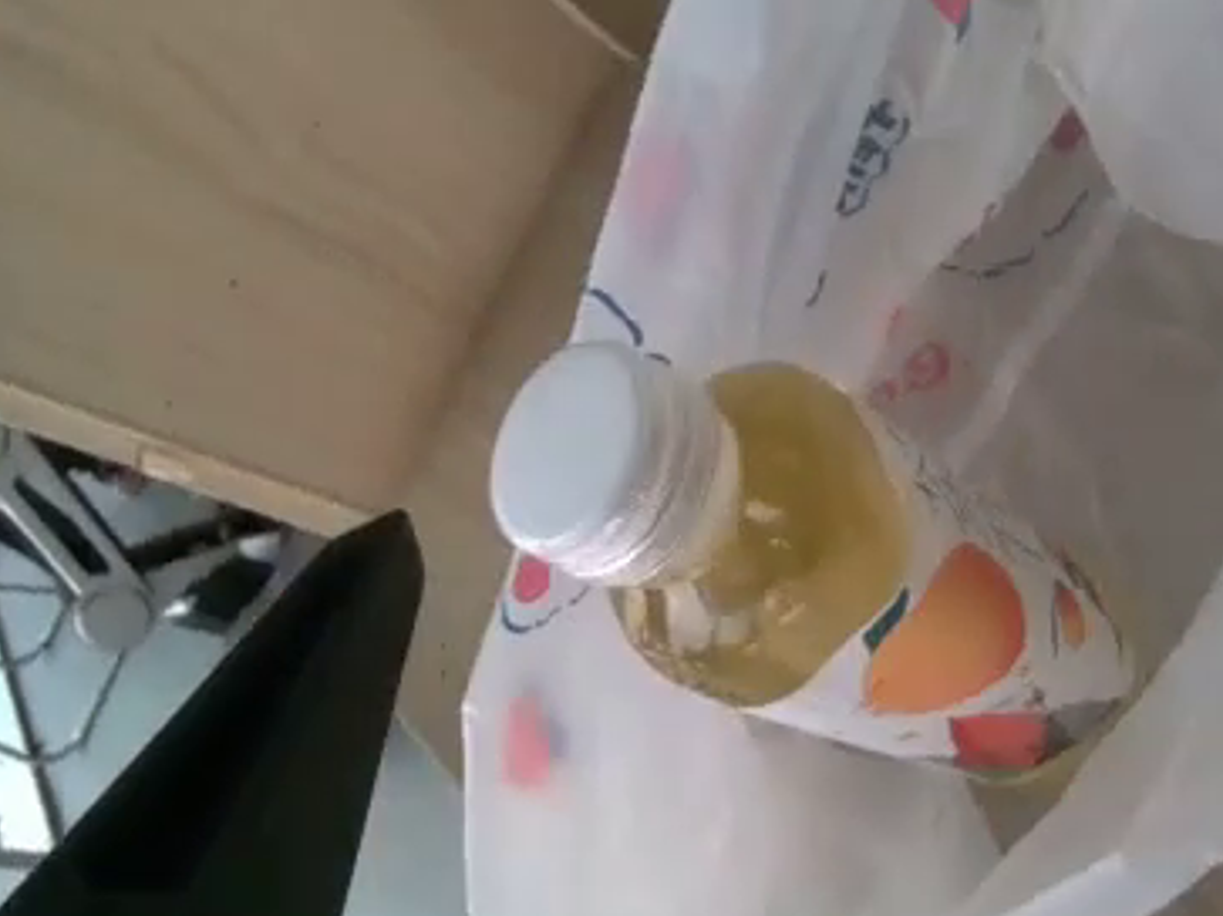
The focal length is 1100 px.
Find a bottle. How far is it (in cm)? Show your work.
Pixel: (837, 591)
Edges: (710, 696), (902, 436)
Span in pixels = √((902 - 710)² + (696 - 436)²) = 323 px
Real span ≈ 6.1 cm
Distance = focal length × real span / span in pixels = 1100 × 6.1 / 323 = 20.8 cm
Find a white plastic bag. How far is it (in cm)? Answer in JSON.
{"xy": [1106, 220], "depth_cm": 33.2}
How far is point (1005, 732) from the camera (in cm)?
24.8
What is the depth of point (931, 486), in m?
0.21
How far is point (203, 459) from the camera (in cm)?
53.2
